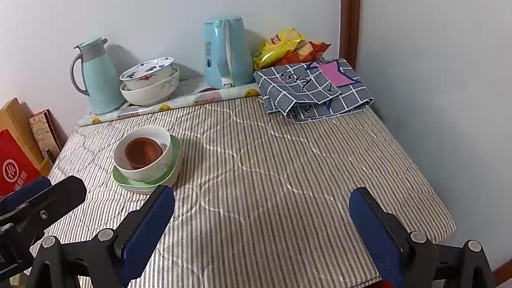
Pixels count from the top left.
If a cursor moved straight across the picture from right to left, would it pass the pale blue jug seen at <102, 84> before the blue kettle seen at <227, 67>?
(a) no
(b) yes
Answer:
(a)
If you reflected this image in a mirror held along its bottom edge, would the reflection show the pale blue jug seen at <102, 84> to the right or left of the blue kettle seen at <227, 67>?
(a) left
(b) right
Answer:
(a)
